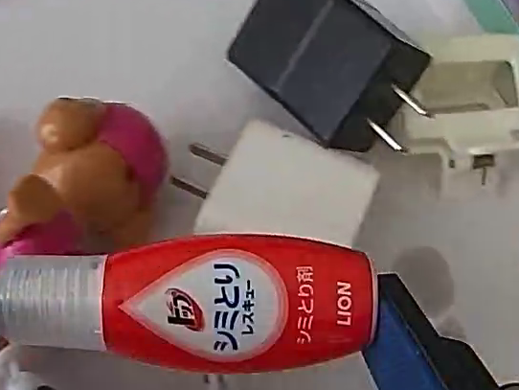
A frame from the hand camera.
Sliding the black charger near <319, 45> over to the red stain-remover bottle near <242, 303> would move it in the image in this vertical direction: down.
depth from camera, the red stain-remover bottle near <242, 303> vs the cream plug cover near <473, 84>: closer
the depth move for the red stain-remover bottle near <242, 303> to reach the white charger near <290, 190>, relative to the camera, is farther
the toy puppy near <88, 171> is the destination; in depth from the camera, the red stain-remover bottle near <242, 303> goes farther
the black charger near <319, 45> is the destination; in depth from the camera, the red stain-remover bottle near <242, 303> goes farther
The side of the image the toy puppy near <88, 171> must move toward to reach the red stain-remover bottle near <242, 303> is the right.
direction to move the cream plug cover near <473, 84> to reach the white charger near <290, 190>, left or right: left
